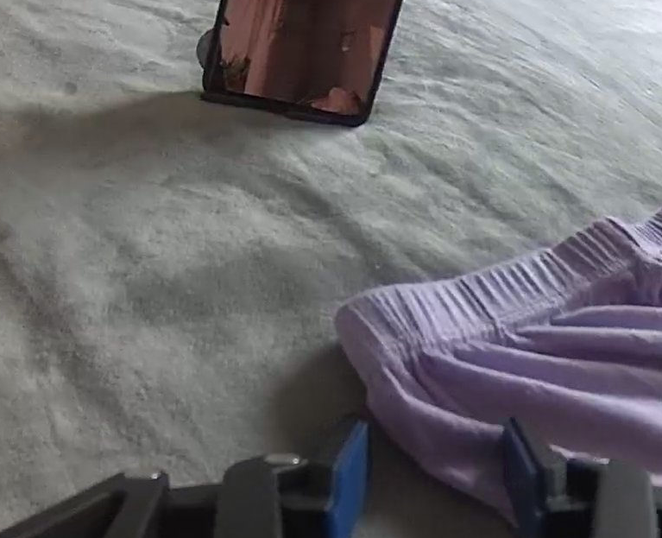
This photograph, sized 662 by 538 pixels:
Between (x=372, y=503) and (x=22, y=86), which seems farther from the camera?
(x=22, y=86)

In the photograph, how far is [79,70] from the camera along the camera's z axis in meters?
0.266

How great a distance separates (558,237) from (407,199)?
0.064 metres

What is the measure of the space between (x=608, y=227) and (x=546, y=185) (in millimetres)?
56

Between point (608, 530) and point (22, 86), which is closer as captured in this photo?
point (608, 530)

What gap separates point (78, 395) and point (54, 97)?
14.8cm

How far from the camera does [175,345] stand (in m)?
0.172

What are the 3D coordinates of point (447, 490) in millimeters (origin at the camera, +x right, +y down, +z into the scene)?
(28, 55, 152)

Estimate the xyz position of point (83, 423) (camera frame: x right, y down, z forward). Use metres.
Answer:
(-0.061, 0.037, 0.146)

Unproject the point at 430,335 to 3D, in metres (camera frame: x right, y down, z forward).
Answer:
(0.026, 0.018, 0.171)

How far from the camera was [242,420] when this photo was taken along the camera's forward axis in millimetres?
159

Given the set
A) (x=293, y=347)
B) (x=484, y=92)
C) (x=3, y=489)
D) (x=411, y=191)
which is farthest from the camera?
(x=484, y=92)

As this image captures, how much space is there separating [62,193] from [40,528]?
149 mm

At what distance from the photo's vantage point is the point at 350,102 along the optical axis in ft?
0.919

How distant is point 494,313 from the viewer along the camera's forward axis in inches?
7.31

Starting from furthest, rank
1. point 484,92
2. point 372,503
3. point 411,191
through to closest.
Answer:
point 484,92, point 411,191, point 372,503

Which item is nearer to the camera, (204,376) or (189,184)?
(204,376)

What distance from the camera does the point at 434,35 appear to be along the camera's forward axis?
378 millimetres

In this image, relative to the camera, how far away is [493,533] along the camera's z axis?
0.480ft

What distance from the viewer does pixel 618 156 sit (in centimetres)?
32.3

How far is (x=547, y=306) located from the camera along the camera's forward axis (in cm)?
19.8

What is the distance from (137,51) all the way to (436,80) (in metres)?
0.155

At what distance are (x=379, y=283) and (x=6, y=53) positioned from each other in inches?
8.15
